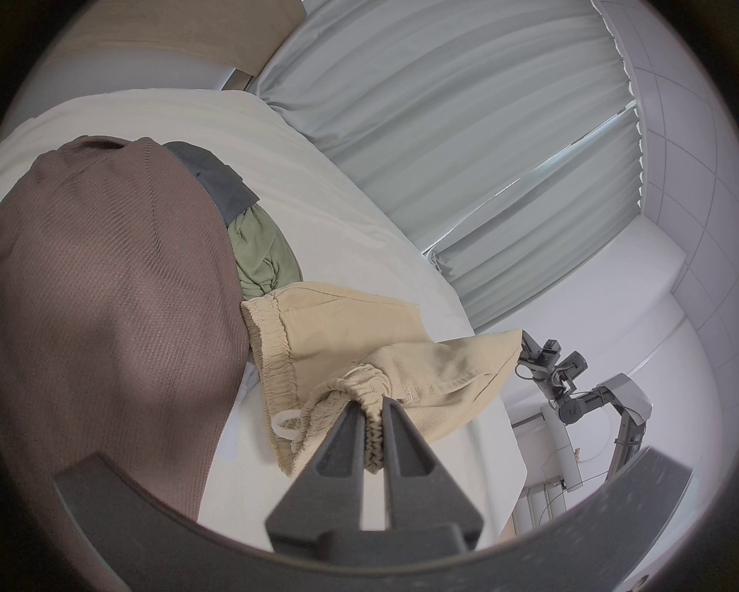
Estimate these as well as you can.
<question>Depth reading at the spot at pixel <478, 186>? (Unit: centimeters) Roughly is fine. Spell it out.</question>
<answer>One hundred four centimetres</answer>
<question>For the spot at pixel <392, 295> and the spot at pixel <265, 297>, which is farther from the camera?</question>
<answer>The spot at pixel <392, 295></answer>
<question>The spot at pixel <525, 303> and the spot at pixel <298, 279>: distance? (Unit: centimeters) Roughly is fine. Spell it out.</question>
<answer>Two hundred thirty-five centimetres</answer>
<question>In terms of distance to the camera, which is greater: the spot at pixel <445, 264> or the spot at pixel <298, 279>?</question>
<answer>The spot at pixel <445, 264></answer>
<question>Guess how far the spot at pixel <232, 359> is from the lens. (Unit: centimeters) Roughly is fine. Spell it out.</question>
<answer>Thirteen centimetres</answer>
